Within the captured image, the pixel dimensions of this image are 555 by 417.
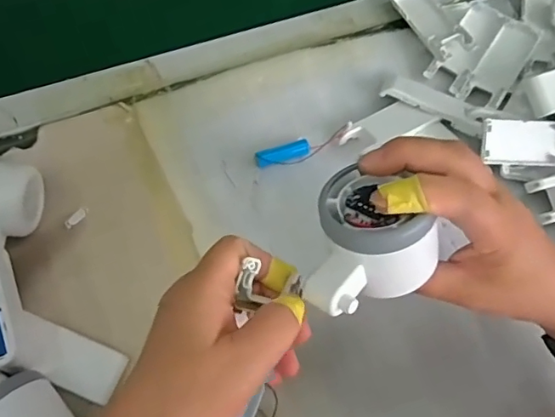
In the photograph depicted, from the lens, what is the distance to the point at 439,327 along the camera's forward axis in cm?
42.7

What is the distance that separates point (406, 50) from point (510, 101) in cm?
11.2

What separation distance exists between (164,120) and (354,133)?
17.7cm

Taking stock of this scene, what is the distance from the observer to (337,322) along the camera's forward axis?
0.426 meters

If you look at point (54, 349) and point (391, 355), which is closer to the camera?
point (54, 349)

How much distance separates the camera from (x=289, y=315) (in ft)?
0.840

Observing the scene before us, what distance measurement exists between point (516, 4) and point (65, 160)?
1.578 ft

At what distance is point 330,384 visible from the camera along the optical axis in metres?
0.416

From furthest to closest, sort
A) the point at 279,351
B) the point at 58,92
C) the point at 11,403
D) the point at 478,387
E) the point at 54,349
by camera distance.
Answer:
the point at 58,92, the point at 478,387, the point at 54,349, the point at 11,403, the point at 279,351

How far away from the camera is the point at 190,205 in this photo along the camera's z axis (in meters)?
0.456

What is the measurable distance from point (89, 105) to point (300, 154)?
201mm

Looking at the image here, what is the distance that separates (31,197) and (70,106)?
11.1cm

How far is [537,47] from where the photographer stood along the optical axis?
0.543 metres

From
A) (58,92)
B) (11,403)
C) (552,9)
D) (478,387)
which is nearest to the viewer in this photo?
(11,403)

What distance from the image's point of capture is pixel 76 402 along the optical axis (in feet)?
1.201

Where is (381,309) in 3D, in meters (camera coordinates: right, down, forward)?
(0.082, 0.080, 0.427)

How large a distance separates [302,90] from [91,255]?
25.1 cm

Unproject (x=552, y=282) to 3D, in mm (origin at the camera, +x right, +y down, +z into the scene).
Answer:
(147, 40, 294)

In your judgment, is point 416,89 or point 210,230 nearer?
point 210,230

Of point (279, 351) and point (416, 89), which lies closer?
point (279, 351)

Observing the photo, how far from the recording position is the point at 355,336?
425 millimetres

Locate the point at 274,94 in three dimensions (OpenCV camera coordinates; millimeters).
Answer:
(-4, -111, 512)

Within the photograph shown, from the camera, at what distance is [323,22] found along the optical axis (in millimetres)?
557
